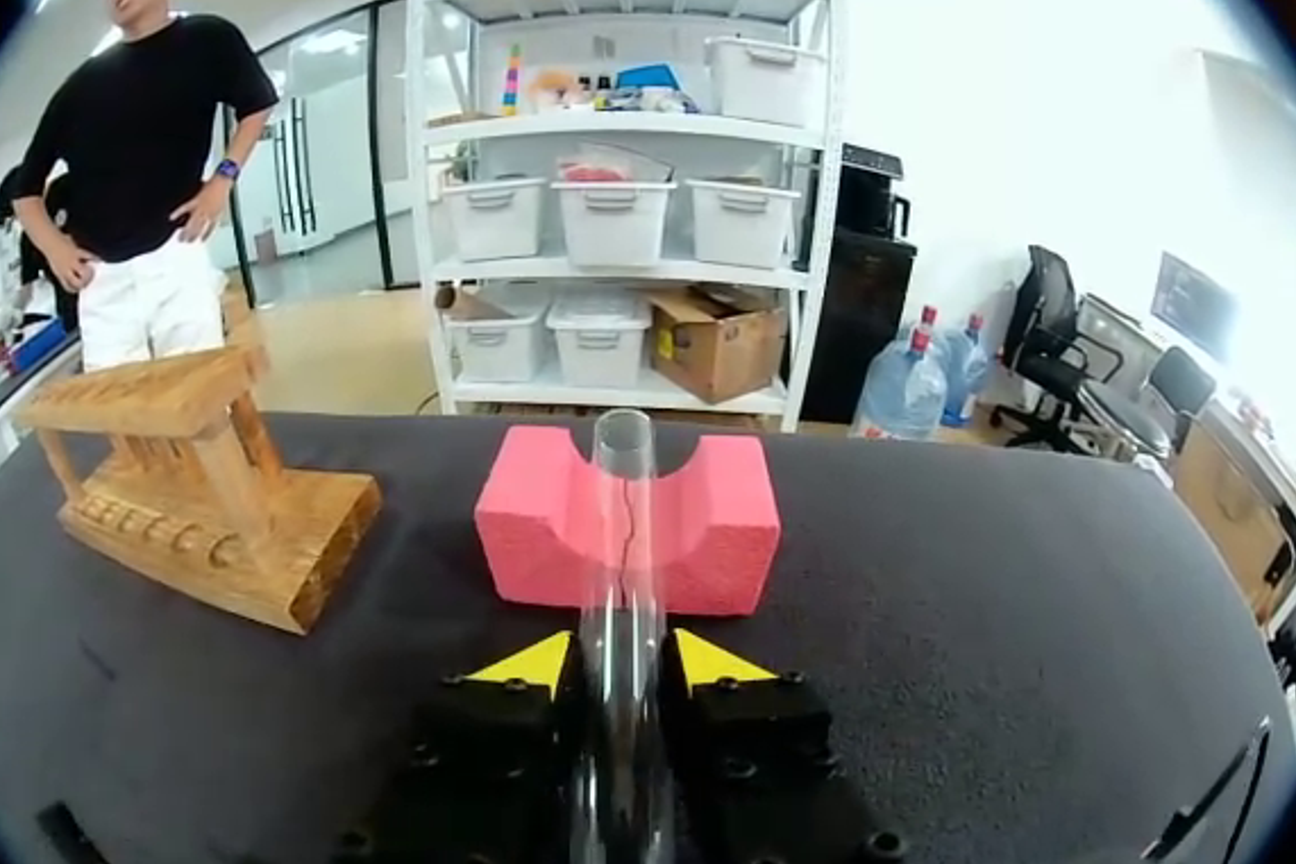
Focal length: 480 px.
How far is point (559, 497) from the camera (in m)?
0.128
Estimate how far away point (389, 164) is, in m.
2.488
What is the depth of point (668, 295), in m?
1.371
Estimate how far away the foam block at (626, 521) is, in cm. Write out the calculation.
Real size ≈ 7.9 cm
Edges: (474, 514), (778, 528)
Size in pixels = √((778 - 474)² + (528 - 514)²) = 304 px
Distance = focal length × real size / size in pixels = 480 × 7.9 / 304 = 12.5 cm
